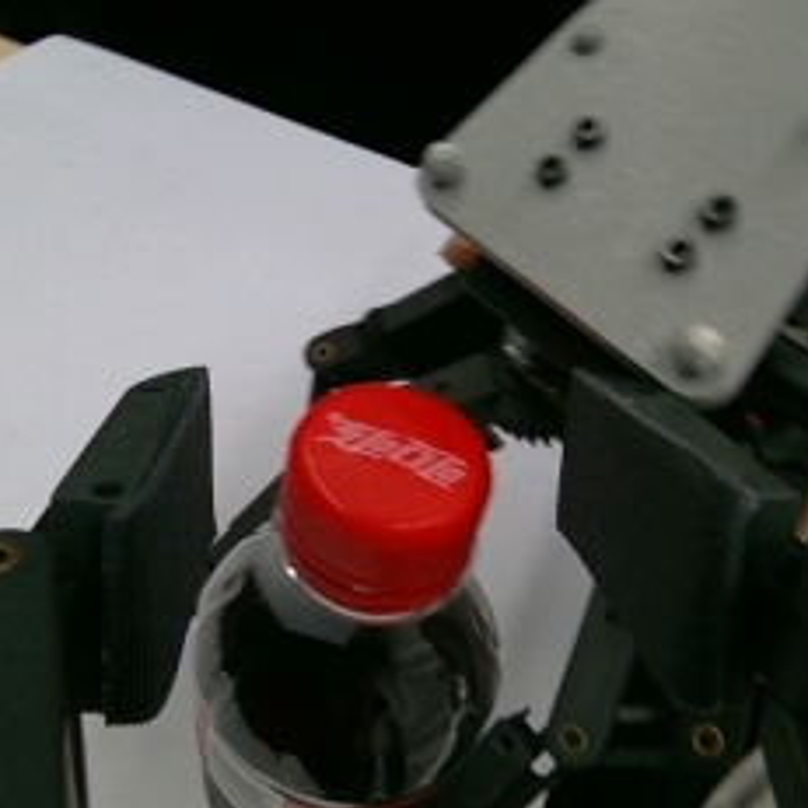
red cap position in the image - (386,501)
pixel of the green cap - no green cap in this image
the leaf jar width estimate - leaf jar not found
